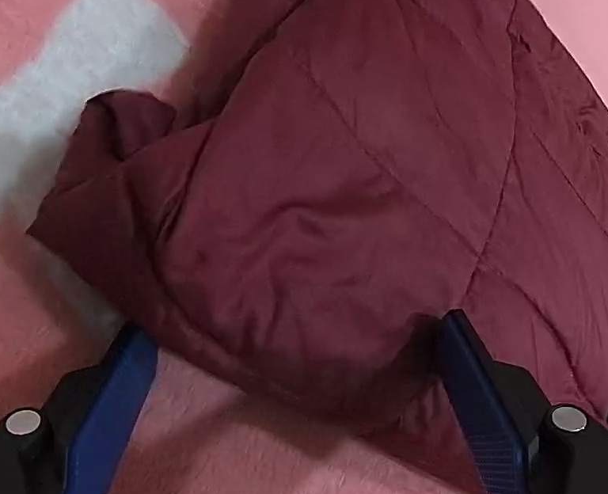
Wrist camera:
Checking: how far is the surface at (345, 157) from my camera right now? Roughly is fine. The camera is 12 cm from the surface at (345, 157).
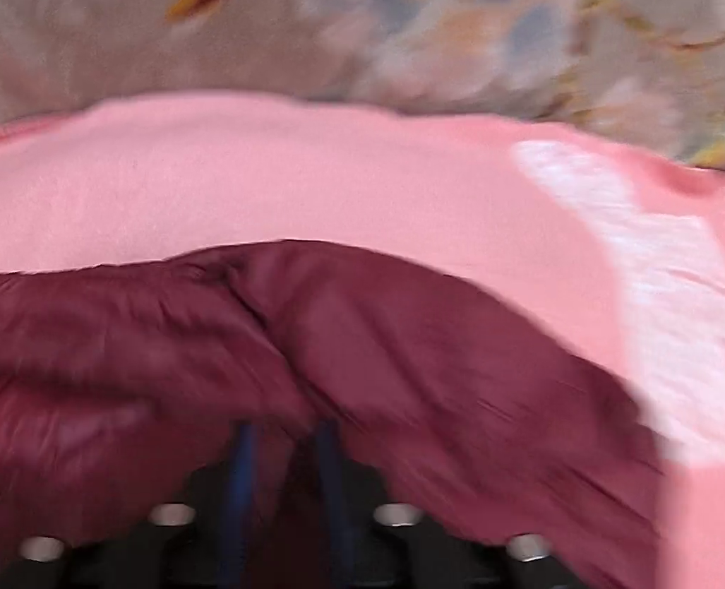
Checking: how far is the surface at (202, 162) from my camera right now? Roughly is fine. The camera is 23 cm from the surface at (202, 162).
